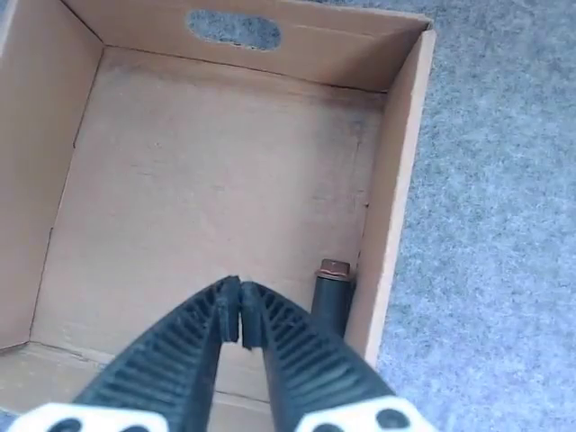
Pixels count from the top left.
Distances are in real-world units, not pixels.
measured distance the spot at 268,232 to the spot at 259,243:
0.8 centimetres.
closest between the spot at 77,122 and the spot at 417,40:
The spot at 417,40.
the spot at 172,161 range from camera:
24.2 centimetres.
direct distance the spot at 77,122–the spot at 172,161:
6.1 centimetres.
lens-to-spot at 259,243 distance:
23.2 centimetres.
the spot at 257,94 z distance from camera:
24.1 centimetres.
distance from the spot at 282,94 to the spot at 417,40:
8.1 centimetres.
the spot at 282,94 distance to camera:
24.0 centimetres.
